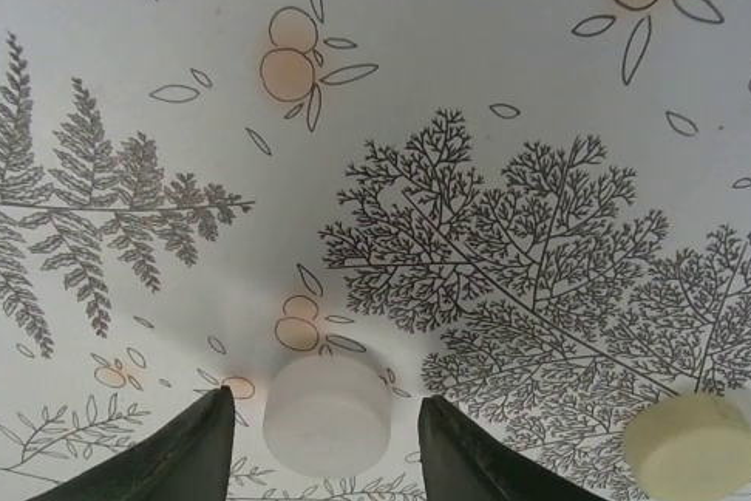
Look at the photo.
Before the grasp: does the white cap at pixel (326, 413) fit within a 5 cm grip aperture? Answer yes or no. yes
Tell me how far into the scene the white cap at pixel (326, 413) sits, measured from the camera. Maybe 13.5 cm.
